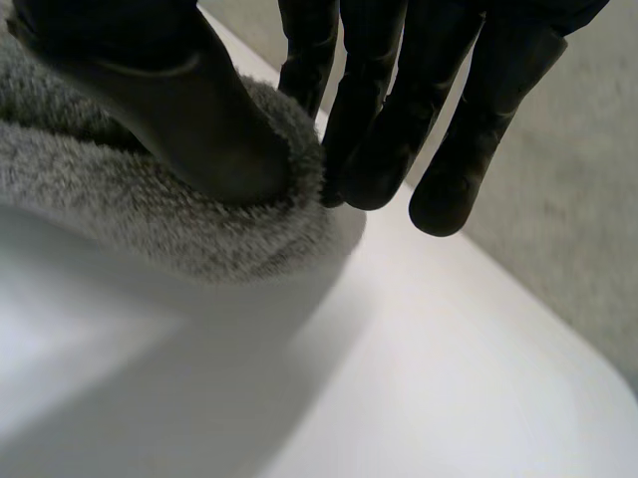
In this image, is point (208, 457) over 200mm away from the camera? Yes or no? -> no
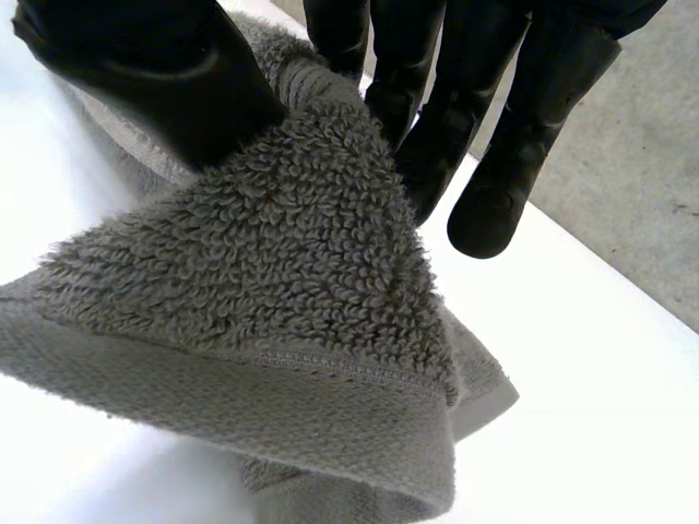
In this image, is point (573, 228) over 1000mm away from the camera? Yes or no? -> no
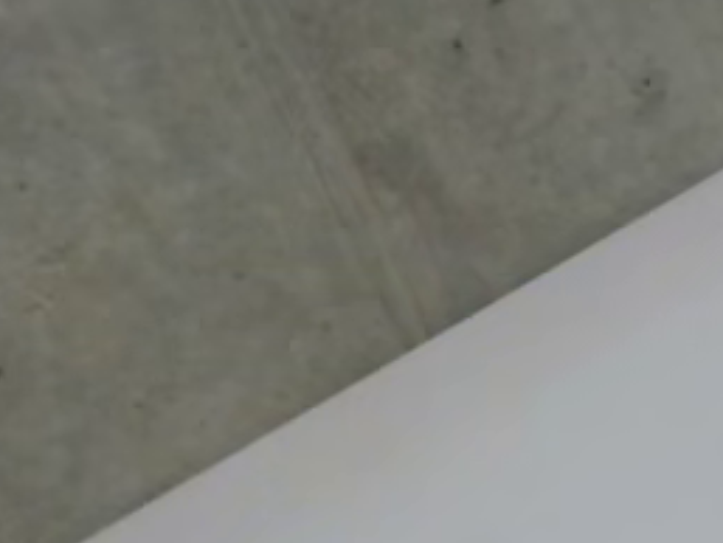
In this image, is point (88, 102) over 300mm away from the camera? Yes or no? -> yes
